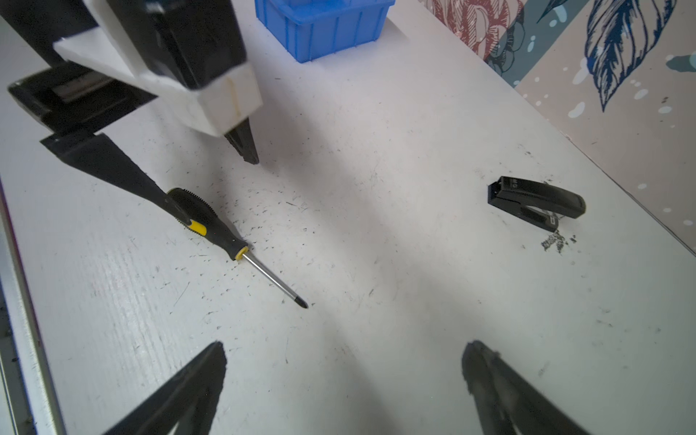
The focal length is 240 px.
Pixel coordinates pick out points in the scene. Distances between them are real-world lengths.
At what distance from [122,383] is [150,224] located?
0.386 ft

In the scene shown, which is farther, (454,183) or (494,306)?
(454,183)

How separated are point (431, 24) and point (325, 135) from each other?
405mm

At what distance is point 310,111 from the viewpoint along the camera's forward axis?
330 millimetres

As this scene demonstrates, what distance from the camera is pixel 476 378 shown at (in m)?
0.085

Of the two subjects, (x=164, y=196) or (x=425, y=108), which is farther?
(x=425, y=108)

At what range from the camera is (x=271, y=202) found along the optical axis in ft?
0.856

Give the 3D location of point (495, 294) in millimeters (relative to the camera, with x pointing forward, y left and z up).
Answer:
(274, -167, -85)

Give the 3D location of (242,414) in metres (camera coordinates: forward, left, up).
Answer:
(0.182, 0.078, -0.141)

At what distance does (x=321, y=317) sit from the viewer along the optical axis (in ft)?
0.732

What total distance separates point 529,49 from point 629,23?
0.431 feet

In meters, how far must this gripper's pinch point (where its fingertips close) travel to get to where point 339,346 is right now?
0.136

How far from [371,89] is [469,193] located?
20.6cm

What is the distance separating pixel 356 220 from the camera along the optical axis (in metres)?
0.275

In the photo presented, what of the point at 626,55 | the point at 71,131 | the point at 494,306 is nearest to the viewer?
the point at 71,131

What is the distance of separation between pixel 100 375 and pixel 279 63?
37.2cm

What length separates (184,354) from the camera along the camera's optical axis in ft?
0.621

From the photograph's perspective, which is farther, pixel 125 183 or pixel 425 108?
pixel 425 108

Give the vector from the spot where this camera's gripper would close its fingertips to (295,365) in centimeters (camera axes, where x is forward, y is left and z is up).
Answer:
(10.9, 4.2, -6.8)

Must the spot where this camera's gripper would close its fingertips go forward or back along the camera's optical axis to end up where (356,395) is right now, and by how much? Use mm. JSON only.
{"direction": "forward", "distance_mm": 109}

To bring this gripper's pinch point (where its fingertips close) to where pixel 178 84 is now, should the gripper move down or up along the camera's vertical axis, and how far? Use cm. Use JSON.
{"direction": "up", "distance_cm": 9.5}

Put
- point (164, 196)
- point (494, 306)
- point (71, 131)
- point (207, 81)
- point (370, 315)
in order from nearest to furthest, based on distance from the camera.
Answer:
point (207, 81), point (71, 131), point (164, 196), point (370, 315), point (494, 306)

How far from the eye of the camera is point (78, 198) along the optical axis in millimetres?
220

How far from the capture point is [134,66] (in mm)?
94

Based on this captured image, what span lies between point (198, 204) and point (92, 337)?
11.6cm

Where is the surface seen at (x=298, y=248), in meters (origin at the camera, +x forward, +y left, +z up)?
(0.246, 0.048, -0.032)

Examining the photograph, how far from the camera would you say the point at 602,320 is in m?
0.291
